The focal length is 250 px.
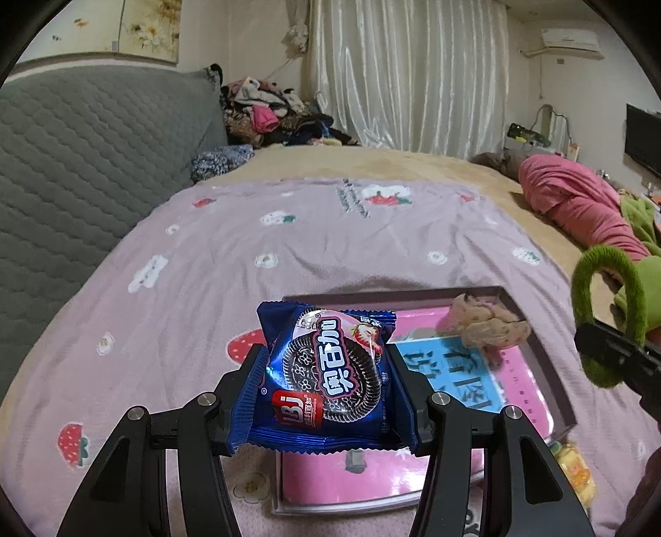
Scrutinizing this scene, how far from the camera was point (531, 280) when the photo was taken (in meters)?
0.346

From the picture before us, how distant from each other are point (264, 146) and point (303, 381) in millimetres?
1632

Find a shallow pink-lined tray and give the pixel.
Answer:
(554, 384)

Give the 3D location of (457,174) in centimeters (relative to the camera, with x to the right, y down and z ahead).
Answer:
(56.7, -46.9, 92.7)

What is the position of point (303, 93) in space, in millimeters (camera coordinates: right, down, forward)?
(-216, -1751, 1890)

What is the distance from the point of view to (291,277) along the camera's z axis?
0.351m

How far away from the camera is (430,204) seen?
57.7cm

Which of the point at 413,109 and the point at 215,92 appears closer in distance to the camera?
the point at 215,92

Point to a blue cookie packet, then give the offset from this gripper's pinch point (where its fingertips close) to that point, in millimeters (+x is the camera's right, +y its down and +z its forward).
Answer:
(326, 372), offset (1, 0, -35)

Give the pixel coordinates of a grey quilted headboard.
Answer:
[83, 157]

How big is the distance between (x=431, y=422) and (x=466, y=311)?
0.725ft

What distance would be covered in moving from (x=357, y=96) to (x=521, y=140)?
1.857 m

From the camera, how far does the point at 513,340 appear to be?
0.218 metres

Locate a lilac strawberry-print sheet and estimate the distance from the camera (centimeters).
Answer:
(331,231), 44.9 centimeters

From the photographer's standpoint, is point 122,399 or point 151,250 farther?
point 151,250

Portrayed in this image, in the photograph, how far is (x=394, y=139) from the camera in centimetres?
208.0

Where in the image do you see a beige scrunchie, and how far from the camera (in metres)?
[488, 326], 0.226 metres

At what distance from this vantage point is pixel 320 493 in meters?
0.152

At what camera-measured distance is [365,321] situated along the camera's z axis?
11.3 cm

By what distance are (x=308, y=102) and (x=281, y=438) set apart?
252.0 centimetres

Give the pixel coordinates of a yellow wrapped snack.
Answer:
(574, 471)

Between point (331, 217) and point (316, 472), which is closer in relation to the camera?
point (316, 472)

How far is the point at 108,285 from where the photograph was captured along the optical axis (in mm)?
322
